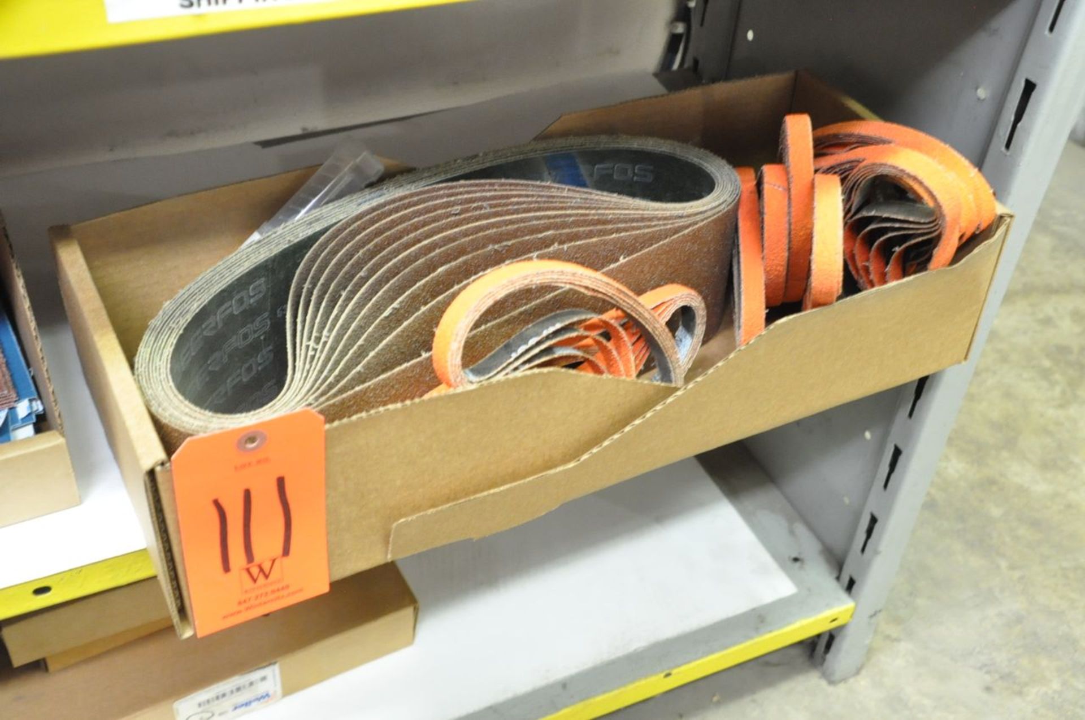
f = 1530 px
* **est. length of the cardboard box at <529, 411>:** 61 cm.
* **the cardboard box at <529, 411> depth:** 99 cm.
* **which farther the orange sanding belt at <573, 327> or the orange paper tag:** The orange sanding belt.
* **the orange sanding belt at <573, 327> longest dimension:** 19 cm.
